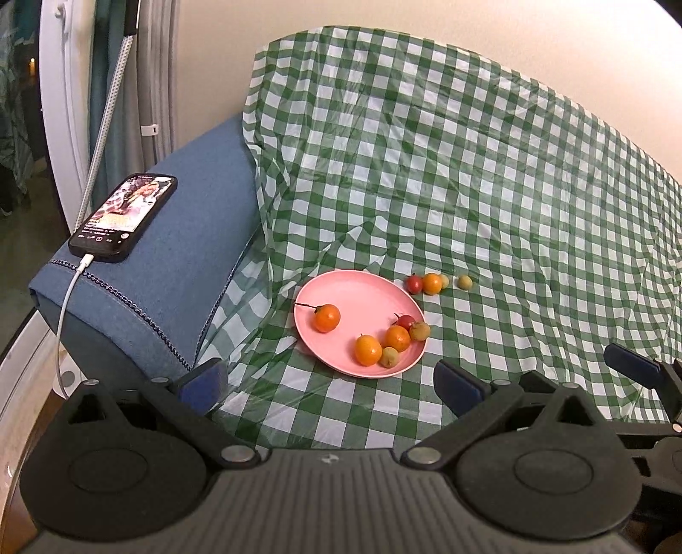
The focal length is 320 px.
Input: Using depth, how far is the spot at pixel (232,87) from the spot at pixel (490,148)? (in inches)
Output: I'd say 30.5 in.
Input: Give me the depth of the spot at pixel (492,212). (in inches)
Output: 26.6 in or so.
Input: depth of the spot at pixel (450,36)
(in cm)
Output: Estimated at 61.9 cm.
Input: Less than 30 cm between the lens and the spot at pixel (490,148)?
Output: nope
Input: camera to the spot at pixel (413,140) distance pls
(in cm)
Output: Roughly 66.2 cm from the viewpoint.
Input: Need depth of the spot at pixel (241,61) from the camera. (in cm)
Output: The depth is 76.2 cm.
